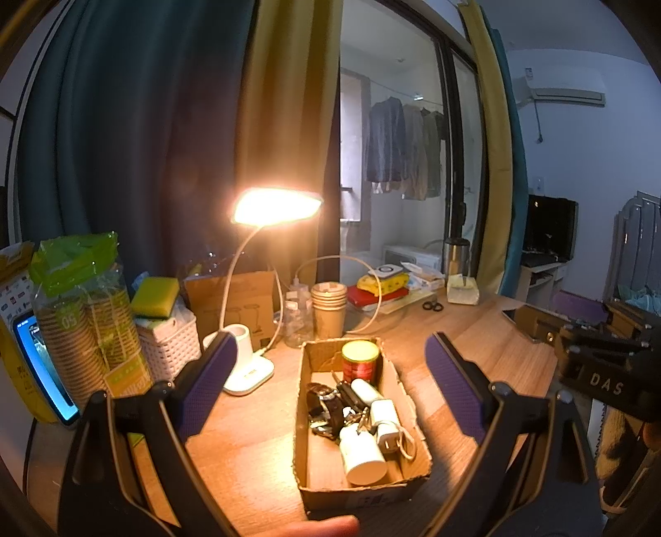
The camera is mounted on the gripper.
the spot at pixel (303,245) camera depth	63.2 cm
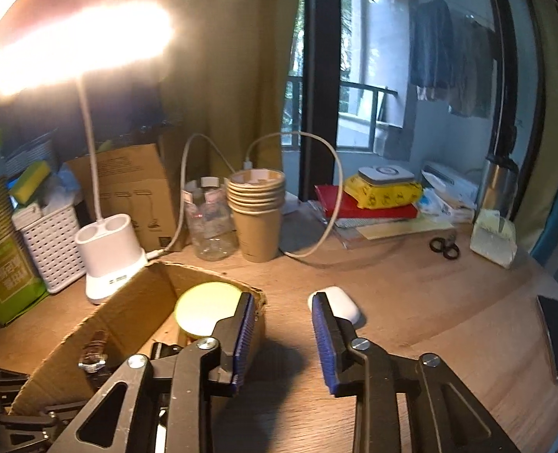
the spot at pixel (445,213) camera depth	41.2 cm
